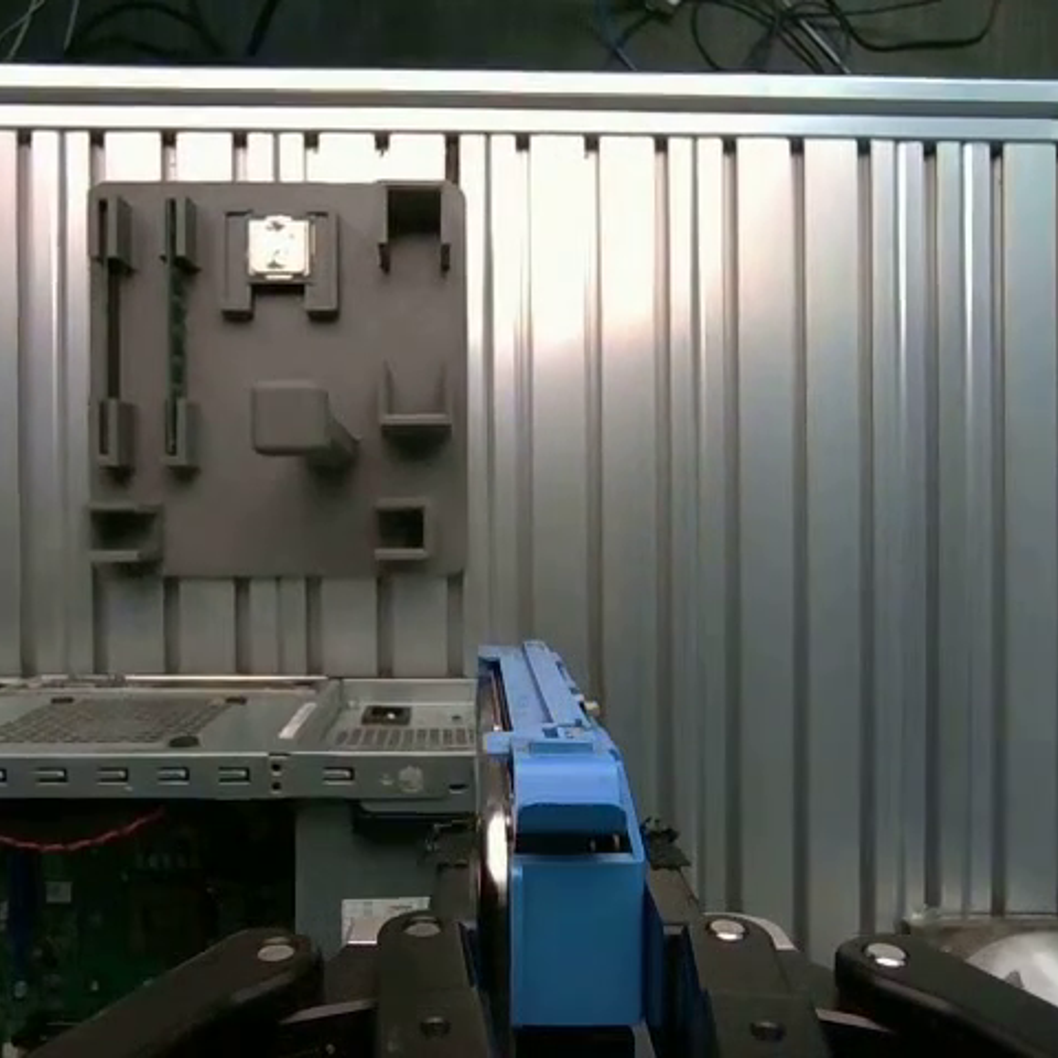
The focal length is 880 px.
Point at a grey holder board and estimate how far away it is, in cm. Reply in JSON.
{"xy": [278, 402], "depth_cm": 34.3}
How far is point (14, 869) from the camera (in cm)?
46.1
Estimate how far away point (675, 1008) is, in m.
0.115
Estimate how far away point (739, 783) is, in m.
0.498
